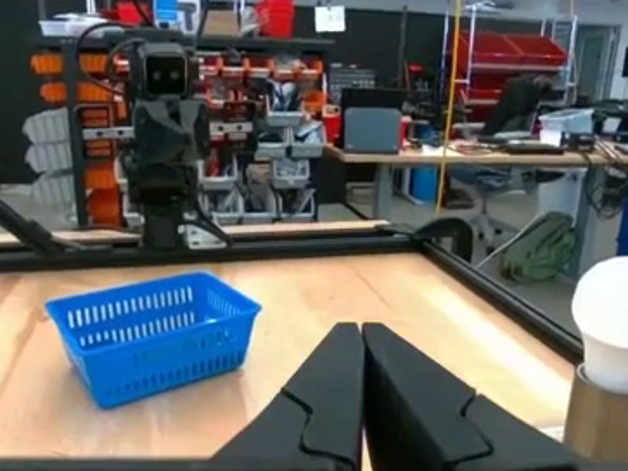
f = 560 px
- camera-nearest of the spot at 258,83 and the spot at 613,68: spot at 258,83
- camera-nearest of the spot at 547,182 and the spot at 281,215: spot at 281,215
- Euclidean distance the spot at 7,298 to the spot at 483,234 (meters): 3.14
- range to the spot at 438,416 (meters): 0.07
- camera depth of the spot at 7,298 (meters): 0.61
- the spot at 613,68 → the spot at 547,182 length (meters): 2.24
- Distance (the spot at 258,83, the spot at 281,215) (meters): 0.53
